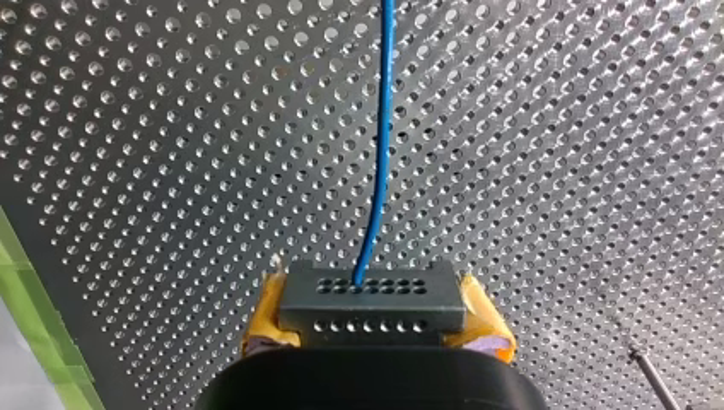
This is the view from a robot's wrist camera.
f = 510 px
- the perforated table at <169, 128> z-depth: 37.3 cm
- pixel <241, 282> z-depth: 45.5 cm
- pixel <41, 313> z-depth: 46.5 cm
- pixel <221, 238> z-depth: 42.8 cm
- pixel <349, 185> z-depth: 40.5 cm
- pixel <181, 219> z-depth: 41.5 cm
